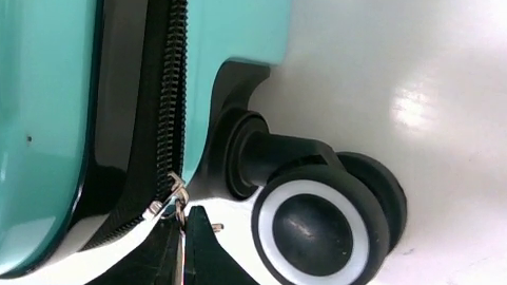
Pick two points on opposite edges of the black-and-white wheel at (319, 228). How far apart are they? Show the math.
Real size ≈ 5.6 cm
Endpoints: (252, 228), (388, 228)
Size in the image = 388 - 252 = 136 px
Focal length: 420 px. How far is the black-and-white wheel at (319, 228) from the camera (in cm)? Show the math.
Distance from the camera = focal length * real size / size in the image = 420 * 5.6 / 136 = 17.3 cm
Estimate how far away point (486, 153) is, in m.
0.166
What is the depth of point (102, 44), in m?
0.114
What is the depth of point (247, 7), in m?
0.170
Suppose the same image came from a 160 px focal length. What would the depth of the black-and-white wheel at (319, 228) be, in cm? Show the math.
Distance from the camera = focal length * real size / size in the image = 160 * 5.6 / 136 = 6.6 cm
